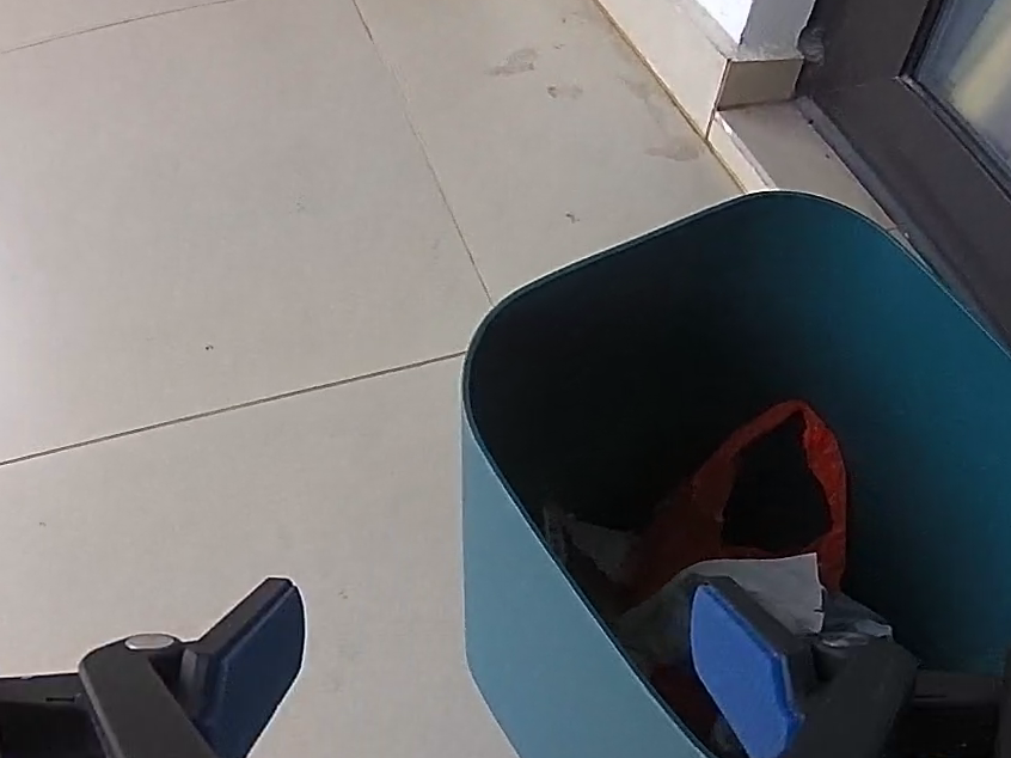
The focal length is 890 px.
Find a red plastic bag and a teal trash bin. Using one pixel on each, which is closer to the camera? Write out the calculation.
Red plastic bag: at (690, 526), depth ~ 48.2 cm
Teal trash bin: at (611, 376), depth ~ 43.3 cm
Comparison: 43.3 < 48.2
Closer to the camera: teal trash bin
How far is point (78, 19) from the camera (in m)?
0.958
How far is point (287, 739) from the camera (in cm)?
50.6
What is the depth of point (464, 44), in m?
0.954
